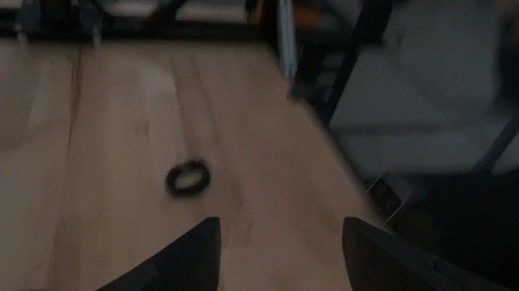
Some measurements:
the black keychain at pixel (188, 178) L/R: left
